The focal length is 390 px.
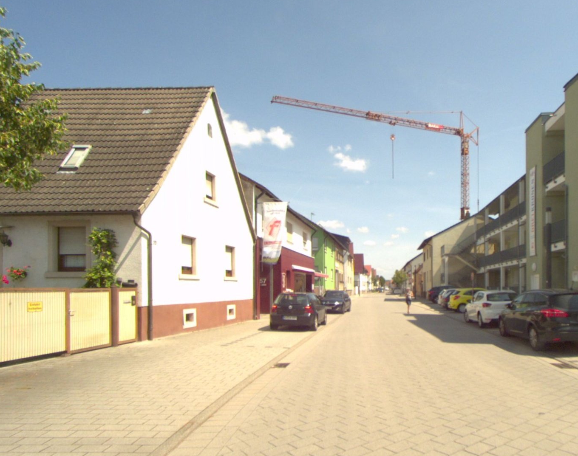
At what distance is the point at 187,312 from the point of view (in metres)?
13.1

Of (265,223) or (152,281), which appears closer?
(152,281)

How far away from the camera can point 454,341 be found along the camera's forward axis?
35.6 feet

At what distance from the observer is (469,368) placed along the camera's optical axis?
7.17 m

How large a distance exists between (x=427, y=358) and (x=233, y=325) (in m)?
9.59

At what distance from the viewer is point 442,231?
42.1 m

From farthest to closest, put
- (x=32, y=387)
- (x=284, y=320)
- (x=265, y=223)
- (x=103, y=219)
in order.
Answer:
(x=265, y=223)
(x=284, y=320)
(x=103, y=219)
(x=32, y=387)

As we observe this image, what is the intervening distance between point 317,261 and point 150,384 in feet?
107

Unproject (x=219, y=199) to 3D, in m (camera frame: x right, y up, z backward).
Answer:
(-2.54, 0.99, -16.02)

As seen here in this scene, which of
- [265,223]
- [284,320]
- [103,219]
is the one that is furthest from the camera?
[265,223]

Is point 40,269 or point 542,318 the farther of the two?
point 40,269

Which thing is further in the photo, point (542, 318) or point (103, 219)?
point (103, 219)

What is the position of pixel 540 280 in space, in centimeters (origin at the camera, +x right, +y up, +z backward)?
(1308, -262, -1819)

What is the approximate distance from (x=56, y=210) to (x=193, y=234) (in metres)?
3.76

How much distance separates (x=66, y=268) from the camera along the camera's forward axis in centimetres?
1183

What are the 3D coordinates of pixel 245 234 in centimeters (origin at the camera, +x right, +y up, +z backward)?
(-179, -38, -1812)

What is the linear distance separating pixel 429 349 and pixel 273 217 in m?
11.2

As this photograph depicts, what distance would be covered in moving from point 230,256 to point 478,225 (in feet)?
112

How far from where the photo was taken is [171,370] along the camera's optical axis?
786 centimetres

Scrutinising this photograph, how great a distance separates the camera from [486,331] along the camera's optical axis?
13.2 m

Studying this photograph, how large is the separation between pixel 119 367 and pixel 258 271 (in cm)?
1084

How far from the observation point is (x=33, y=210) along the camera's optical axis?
38.9 ft

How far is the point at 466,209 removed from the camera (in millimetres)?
56077
